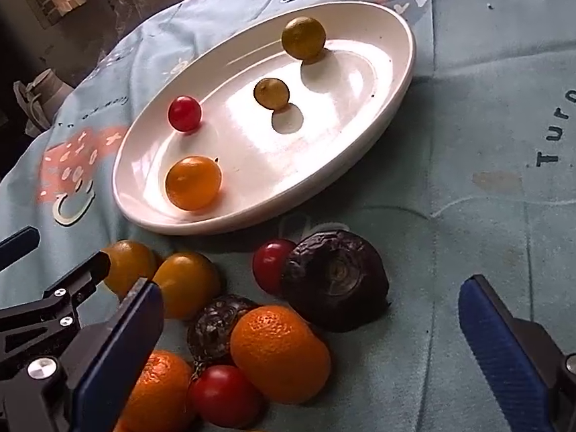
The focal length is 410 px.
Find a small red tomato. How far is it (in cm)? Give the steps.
Pixel: (269, 258)
Opposite edges: (262, 289), (277, 239)
Size in the image = √((277 - 262)² + (289 - 239)²) = 52 px
Physical size ≈ 2.6 cm
Distance = focal length × physical size / size in the image = 410 × 2.6 / 52 = 20.5 cm
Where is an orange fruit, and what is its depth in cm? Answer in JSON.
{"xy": [280, 355], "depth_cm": 14.9}
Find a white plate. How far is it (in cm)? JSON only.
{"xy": [280, 158], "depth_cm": 27.6}
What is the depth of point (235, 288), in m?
0.222
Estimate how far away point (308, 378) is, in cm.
15.0
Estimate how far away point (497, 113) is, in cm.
22.2
